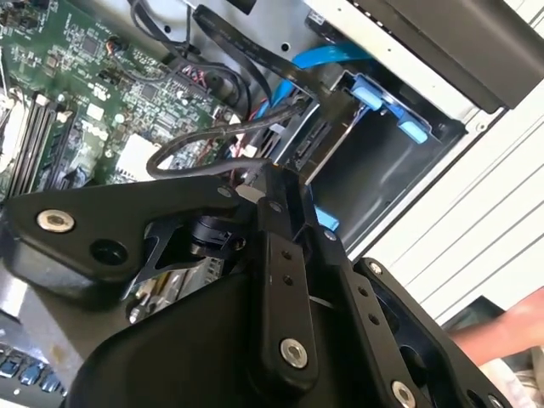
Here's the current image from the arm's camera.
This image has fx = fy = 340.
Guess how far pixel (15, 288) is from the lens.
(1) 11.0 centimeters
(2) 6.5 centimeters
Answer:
(2)
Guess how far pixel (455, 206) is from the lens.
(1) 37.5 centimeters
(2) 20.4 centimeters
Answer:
(1)
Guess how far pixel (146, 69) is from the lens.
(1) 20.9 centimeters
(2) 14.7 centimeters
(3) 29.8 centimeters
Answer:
(3)
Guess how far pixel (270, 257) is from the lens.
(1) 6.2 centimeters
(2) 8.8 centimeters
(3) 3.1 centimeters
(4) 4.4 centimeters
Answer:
(2)
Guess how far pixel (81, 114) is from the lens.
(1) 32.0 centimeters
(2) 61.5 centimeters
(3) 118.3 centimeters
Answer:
(1)
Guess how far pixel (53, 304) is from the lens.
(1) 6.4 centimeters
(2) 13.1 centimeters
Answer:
(1)
